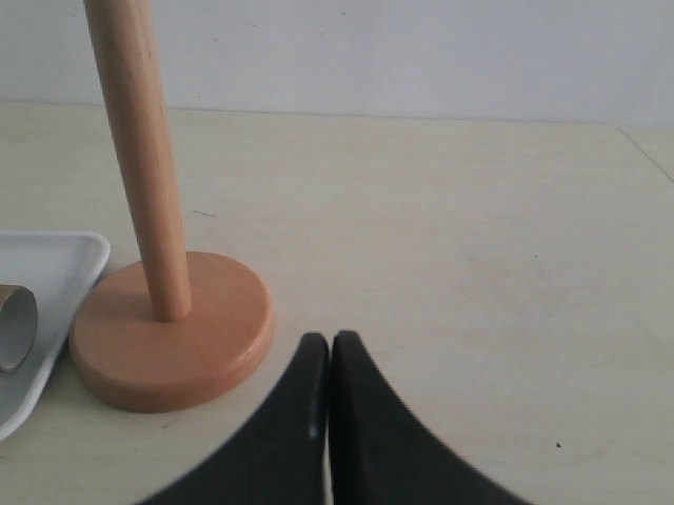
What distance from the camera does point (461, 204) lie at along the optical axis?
502mm

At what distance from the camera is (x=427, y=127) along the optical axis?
64.6cm

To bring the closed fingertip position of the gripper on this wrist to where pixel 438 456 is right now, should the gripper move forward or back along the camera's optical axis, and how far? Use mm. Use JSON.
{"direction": "back", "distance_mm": 50}

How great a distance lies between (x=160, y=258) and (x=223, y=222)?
0.527ft

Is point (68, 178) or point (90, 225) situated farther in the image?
point (68, 178)

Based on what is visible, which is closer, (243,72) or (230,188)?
(230,188)

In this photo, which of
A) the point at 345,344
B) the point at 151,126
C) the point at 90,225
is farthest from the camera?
the point at 90,225

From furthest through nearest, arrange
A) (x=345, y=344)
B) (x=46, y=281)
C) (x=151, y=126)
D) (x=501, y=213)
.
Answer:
(x=501, y=213) → (x=46, y=281) → (x=151, y=126) → (x=345, y=344)

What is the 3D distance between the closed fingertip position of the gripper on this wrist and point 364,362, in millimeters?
21

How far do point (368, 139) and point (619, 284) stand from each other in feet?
1.027

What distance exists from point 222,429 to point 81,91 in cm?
52.8

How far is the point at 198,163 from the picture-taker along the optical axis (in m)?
0.554

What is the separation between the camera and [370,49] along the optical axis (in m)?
0.616

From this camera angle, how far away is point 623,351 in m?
0.353

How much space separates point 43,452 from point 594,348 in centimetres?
34.3

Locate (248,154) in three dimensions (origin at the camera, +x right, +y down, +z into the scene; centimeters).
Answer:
(-9.7, -8.5, 57.5)

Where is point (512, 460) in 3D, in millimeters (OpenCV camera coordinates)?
(97, 125, 286)

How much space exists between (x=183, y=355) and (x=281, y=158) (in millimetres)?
300

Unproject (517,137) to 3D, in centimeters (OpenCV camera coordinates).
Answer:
(22.0, -11.3, 63.1)

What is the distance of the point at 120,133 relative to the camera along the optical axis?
26.1 cm

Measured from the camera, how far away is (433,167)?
56.2 cm

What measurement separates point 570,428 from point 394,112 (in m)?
0.451

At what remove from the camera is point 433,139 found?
2.030 feet

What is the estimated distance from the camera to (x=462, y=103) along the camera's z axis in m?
0.651

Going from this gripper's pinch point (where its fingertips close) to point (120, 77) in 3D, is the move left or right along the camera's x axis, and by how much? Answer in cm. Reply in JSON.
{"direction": "left", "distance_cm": 9.9}

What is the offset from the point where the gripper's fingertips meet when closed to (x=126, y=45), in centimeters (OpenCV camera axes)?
(-9.3, -11.5, 11.4)
